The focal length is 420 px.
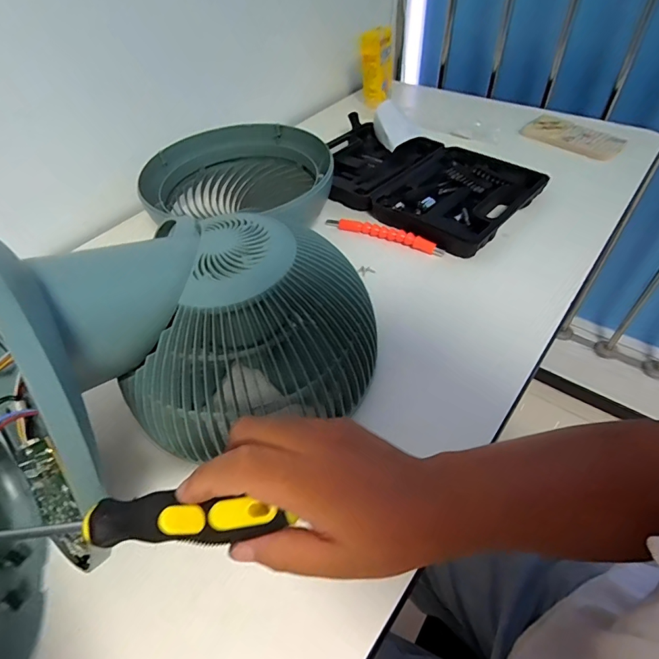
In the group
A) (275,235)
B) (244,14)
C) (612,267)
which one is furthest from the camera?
(244,14)

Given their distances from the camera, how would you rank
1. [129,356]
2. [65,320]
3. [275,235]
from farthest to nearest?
[275,235] > [129,356] > [65,320]

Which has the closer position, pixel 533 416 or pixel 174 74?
pixel 533 416

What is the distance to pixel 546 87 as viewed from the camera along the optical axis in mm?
1003

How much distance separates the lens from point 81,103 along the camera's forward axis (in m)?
1.584

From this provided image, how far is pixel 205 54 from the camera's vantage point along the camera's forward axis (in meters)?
1.621

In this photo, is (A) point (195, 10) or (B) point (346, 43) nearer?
(B) point (346, 43)

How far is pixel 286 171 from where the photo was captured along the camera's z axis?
64.9 cm

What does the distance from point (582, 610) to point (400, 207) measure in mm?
483

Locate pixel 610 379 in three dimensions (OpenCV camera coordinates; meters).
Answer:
(0.835, 0.149, 1.235)

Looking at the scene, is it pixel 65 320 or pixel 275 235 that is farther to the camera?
pixel 275 235

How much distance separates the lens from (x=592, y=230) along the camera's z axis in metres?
0.939

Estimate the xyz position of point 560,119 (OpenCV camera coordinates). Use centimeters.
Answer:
(43.2, -39.4, 78.0)

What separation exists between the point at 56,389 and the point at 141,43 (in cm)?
189.4

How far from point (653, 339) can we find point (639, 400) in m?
0.195

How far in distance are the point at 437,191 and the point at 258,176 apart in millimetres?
281

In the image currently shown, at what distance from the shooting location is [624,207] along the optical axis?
0.895 m

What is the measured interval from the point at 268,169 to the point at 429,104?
0.599m

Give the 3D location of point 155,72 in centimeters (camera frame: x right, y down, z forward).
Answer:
(-70.7, -104.3, 168.9)

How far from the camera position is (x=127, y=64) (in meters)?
1.653

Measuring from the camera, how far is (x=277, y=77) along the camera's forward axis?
5.205ft

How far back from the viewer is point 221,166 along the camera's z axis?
656mm

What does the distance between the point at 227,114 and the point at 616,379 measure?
176.5 cm
